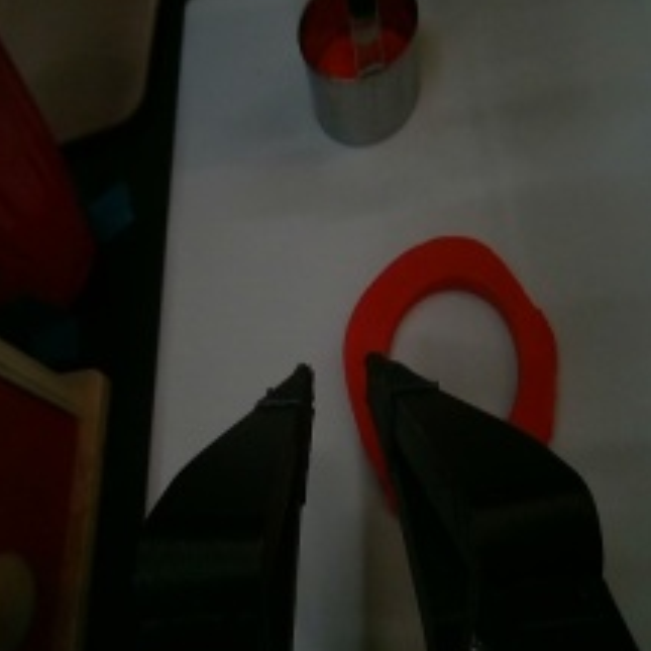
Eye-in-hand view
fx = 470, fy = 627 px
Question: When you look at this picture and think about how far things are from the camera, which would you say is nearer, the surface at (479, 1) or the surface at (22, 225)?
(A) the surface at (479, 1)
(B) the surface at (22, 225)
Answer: B

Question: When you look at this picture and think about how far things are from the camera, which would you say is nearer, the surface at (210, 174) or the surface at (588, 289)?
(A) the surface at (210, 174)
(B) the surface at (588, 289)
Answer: B

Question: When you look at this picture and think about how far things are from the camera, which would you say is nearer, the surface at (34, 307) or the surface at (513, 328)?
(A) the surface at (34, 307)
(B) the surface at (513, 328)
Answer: B

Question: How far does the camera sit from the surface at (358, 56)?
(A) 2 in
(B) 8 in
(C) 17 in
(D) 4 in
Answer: B

